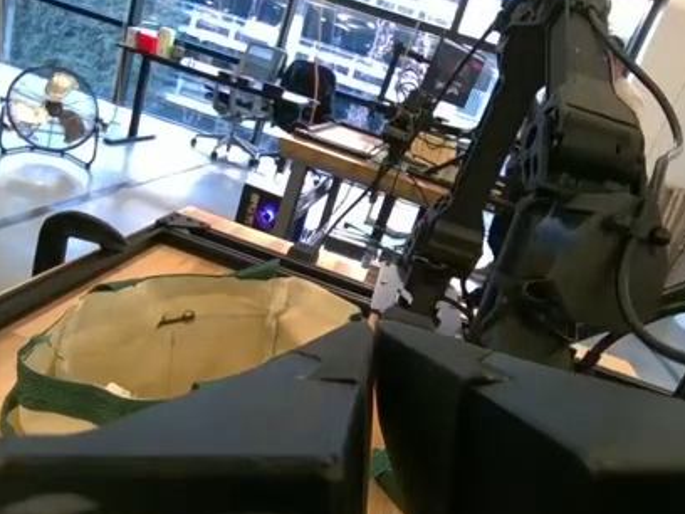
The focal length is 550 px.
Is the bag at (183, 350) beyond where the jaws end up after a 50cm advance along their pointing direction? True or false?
false
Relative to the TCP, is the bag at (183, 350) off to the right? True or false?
false
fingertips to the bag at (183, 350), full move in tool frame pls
left: 10.9cm, down: 13.7cm, forward: 23.7cm
